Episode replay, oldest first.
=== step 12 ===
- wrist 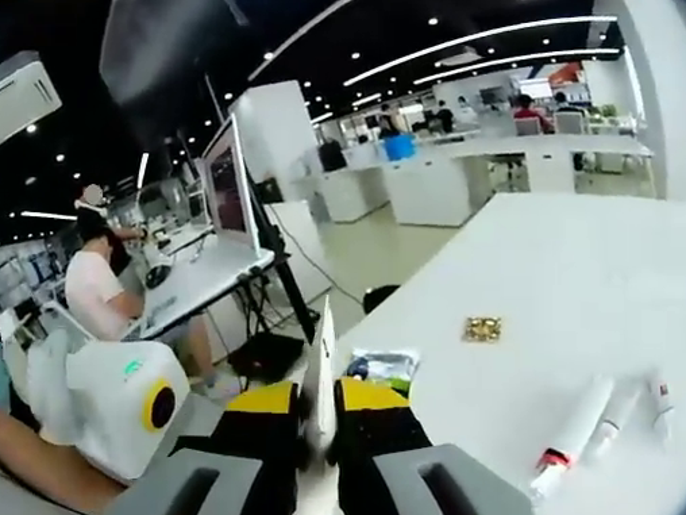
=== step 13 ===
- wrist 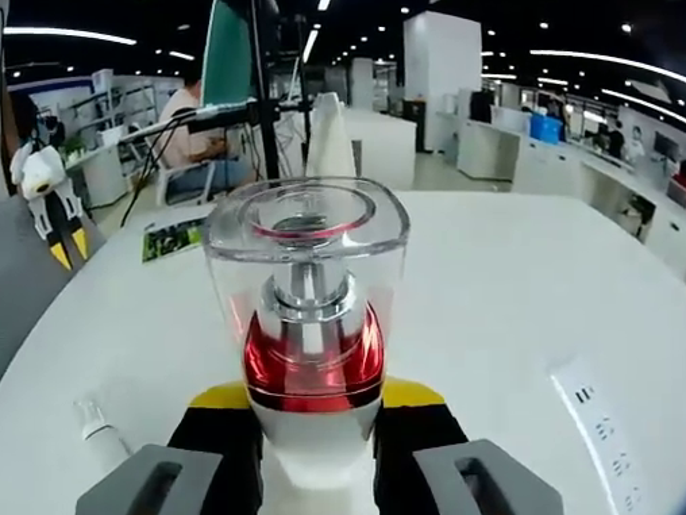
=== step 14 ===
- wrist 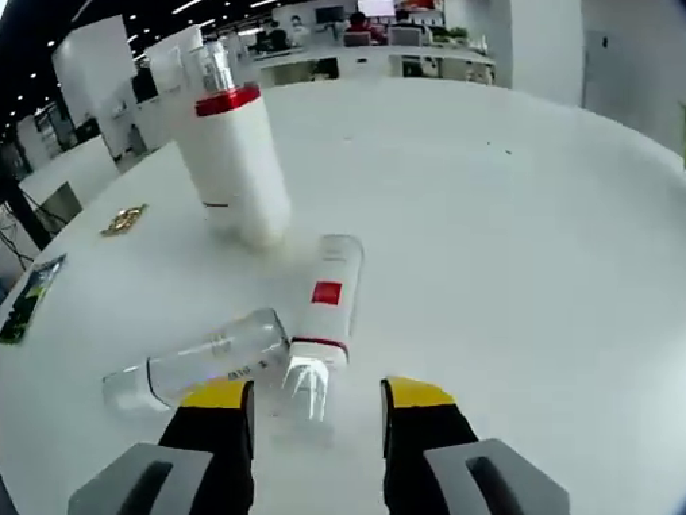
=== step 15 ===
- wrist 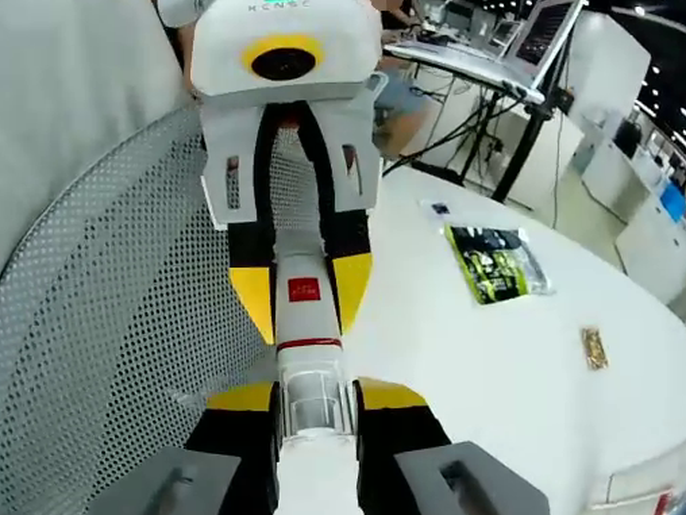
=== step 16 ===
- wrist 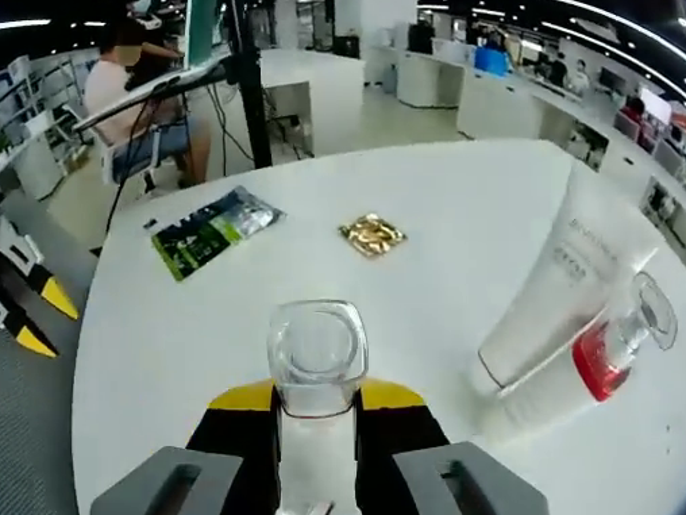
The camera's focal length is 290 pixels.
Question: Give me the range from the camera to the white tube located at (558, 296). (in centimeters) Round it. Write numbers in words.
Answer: Twelve centimetres

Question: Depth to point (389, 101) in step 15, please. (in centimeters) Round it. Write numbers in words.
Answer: One hundred thirty-four centimetres

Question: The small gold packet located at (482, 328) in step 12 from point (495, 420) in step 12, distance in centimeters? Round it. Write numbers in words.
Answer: Eighteen centimetres

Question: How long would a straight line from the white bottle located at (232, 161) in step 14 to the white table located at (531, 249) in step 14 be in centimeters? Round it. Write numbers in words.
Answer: Twenty-four centimetres

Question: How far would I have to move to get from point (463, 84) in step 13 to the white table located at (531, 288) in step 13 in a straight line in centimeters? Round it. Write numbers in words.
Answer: Four hundred fifty-four centimetres

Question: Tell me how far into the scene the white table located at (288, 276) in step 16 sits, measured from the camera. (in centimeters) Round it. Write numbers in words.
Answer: Twenty-nine centimetres

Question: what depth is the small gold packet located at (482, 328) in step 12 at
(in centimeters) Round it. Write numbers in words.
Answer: Forty-two centimetres

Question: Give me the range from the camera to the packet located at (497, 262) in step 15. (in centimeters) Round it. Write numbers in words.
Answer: Thirty-three centimetres

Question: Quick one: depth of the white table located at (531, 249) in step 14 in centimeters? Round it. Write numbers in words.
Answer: Twenty centimetres

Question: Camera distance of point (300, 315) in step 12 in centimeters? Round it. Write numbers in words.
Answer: Seventy-three centimetres

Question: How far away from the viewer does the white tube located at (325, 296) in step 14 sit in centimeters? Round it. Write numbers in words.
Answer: Fifteen centimetres

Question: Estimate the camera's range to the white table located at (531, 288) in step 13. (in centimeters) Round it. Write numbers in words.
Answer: Twenty-nine centimetres

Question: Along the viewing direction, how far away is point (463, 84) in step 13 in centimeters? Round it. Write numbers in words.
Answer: Three hundred fifty-four centimetres

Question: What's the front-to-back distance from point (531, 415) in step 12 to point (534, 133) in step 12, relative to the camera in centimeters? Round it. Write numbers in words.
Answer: Two hundred sixty-three centimetres

